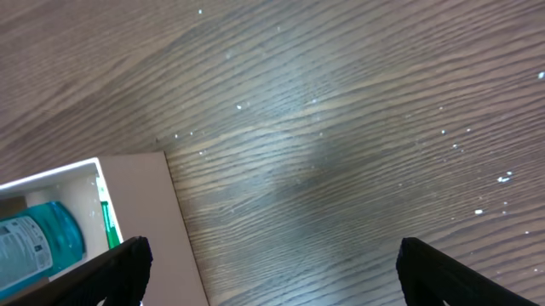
<question>If I'm looking through this camera, how far away is the surface at <170, 206> (centimetres)? Round it. Use a full sentence.</question>
<answer>From the viewpoint of this photo, the surface at <170, 206> is 29 centimetres away.</answer>
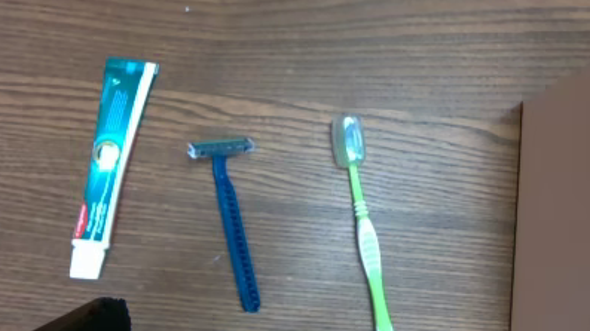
<question>If I'm looking through this camera, how far away is the surface at <5, 79> (centimetres)? Round it. Use a full sentence.</question>
<answer>From the viewpoint of this photo, the surface at <5, 79> is 34 centimetres away.</answer>
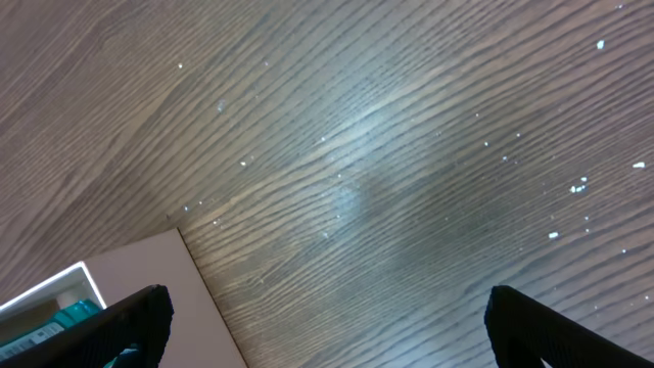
<question>If I'm looking through this camera, how far away is the surface at <496, 236> (centimetres)? Round it. Use a full sentence.</question>
<answer>From the viewpoint of this photo, the surface at <496, 236> is 26 centimetres away.</answer>
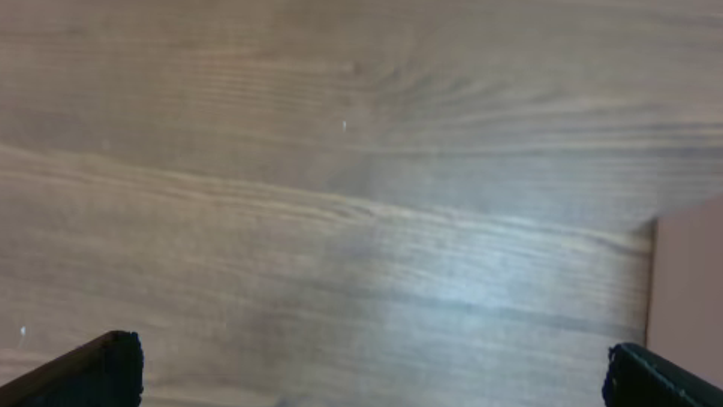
<question>If I'm looking through this camera, how far away is the surface at <71, 115> (centimetres)? Round it. Use a full sentence.</question>
<answer>From the viewpoint of this photo, the surface at <71, 115> is 43 centimetres away.</answer>
